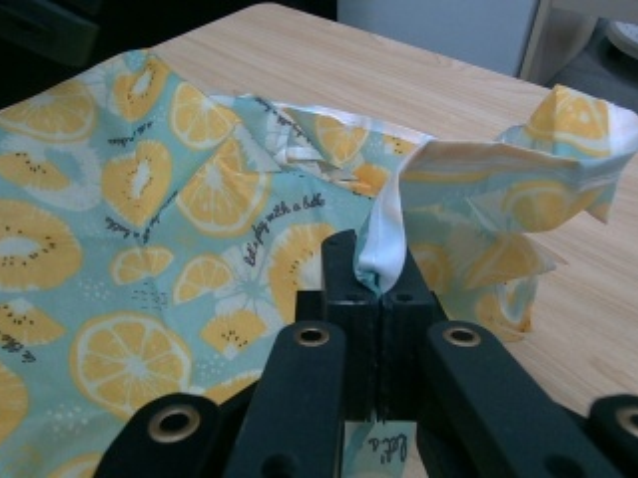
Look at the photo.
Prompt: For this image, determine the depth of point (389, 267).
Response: 9 cm

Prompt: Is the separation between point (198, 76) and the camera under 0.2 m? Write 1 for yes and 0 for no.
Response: 0

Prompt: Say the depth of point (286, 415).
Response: 5 cm

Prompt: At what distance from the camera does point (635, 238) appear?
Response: 26 cm

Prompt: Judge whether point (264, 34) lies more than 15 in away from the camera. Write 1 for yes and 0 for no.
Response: 1

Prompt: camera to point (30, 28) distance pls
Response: 20 cm

